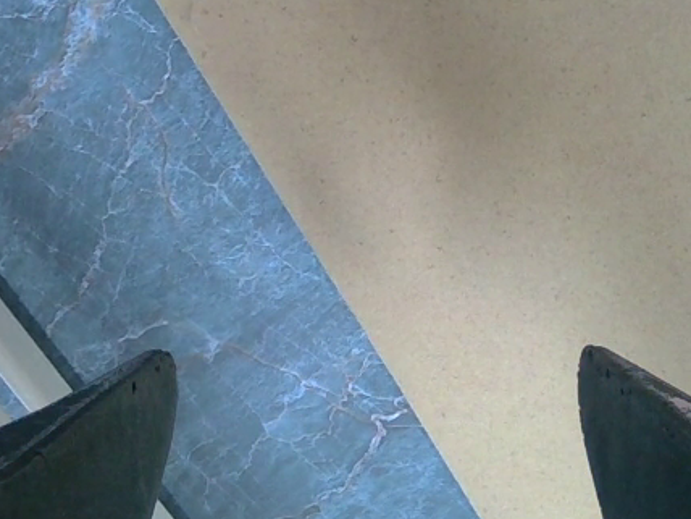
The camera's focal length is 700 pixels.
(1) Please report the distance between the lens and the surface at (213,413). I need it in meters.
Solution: It's roughly 0.273 meters from the lens.
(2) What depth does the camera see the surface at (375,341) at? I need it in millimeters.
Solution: 232 millimeters or so.
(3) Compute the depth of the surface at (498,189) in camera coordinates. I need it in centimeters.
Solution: Maybe 20.1 centimeters.
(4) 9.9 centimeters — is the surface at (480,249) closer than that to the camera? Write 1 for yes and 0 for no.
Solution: 0
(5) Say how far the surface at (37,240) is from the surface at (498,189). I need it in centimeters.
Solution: Looks like 16.8 centimeters.
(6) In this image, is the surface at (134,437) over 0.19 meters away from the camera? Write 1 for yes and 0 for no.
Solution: 0
